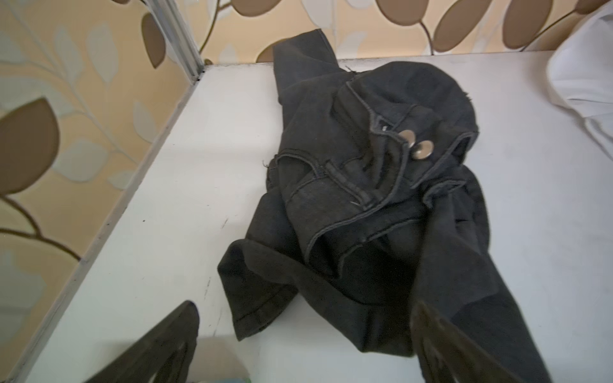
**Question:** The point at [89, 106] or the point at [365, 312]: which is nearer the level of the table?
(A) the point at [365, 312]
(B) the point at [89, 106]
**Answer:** A

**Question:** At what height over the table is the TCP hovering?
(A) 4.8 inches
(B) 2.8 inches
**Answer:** A

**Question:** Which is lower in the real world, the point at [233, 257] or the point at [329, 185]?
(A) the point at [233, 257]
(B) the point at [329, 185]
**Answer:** A

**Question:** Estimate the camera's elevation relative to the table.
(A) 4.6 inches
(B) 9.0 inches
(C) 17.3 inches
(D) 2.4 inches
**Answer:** B

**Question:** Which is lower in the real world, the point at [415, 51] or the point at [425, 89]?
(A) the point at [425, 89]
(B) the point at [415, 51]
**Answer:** B

